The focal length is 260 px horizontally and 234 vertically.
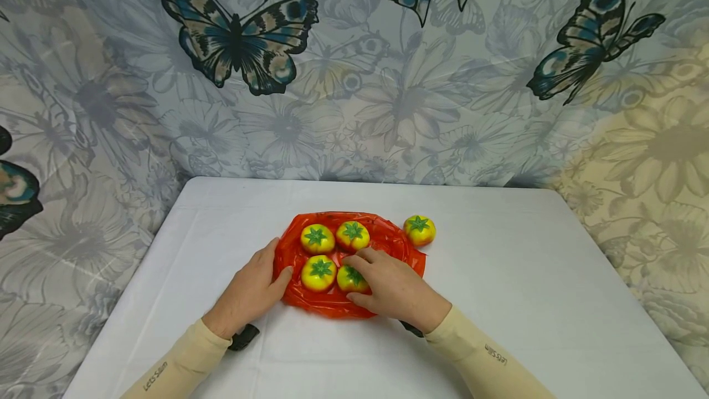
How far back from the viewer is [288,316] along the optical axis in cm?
46.7

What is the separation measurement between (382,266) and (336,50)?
0.414m

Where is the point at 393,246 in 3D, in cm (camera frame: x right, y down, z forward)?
(9.7, 10.8, 53.8)

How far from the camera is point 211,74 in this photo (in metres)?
0.447

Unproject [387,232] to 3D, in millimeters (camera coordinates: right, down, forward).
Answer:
(88, 78, 557)

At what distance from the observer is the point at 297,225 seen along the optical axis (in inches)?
20.92

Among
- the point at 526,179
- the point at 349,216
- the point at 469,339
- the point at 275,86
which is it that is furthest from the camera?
the point at 526,179

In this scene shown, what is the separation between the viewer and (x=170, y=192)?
25.36 inches

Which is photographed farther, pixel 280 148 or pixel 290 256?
pixel 280 148

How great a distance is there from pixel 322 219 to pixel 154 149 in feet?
1.378

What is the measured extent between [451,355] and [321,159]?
505 mm

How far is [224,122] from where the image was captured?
0.546 m

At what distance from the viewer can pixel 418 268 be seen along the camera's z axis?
1.669ft

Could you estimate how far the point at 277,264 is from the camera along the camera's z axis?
1.602 feet

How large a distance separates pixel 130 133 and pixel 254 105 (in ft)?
0.853

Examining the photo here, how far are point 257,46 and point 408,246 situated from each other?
1.550 ft

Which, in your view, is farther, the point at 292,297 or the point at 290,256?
the point at 290,256

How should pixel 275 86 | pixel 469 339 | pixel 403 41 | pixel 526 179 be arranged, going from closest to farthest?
pixel 469 339 < pixel 403 41 < pixel 275 86 < pixel 526 179

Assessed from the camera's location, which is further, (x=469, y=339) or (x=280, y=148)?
(x=280, y=148)

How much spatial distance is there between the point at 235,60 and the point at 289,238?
35.6 cm

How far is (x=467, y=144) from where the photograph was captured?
0.596 metres

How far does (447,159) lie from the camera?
0.622 meters

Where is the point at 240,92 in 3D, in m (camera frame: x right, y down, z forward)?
(-0.191, -0.216, 0.471)
